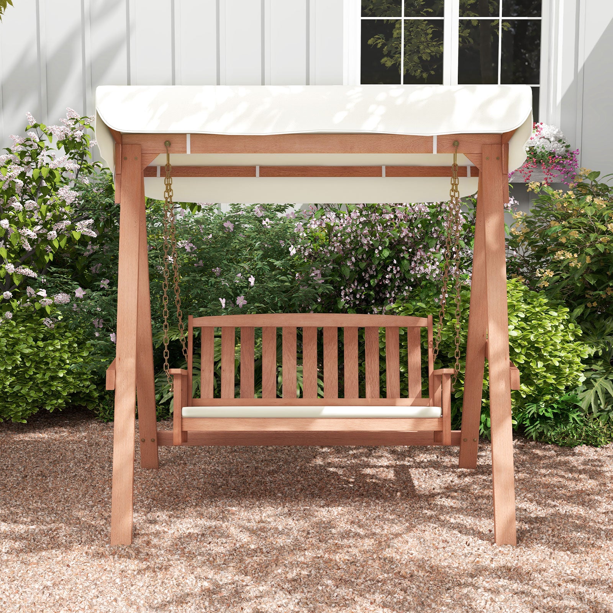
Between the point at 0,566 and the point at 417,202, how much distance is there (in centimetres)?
353

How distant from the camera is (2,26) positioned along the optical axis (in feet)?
19.4

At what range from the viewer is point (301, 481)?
3.53 m

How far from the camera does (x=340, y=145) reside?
2727mm

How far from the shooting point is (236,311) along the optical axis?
193 inches

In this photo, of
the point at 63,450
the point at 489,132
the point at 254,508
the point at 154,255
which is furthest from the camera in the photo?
the point at 154,255

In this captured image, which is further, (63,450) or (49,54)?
(49,54)

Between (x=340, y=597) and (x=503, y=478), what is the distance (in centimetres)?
93

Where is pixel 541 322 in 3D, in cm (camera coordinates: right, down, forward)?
(178, 12, 441)

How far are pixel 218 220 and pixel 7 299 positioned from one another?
1.98 metres

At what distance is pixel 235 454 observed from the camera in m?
4.09

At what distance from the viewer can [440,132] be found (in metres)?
2.56

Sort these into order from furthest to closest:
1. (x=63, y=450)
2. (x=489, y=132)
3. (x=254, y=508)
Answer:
(x=63, y=450)
(x=254, y=508)
(x=489, y=132)

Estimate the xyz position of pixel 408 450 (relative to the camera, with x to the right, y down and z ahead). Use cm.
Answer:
(74, 104, 418)

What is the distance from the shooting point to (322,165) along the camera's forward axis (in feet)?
11.0

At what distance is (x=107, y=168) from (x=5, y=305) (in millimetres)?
1734

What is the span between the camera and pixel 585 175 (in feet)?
18.1

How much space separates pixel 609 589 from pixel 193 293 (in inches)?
143

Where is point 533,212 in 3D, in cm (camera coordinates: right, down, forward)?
(208, -86, 533)

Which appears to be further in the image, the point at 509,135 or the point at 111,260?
the point at 111,260

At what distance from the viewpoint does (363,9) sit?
6.04 meters

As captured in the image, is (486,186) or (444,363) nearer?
(486,186)

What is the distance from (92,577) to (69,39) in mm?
5530
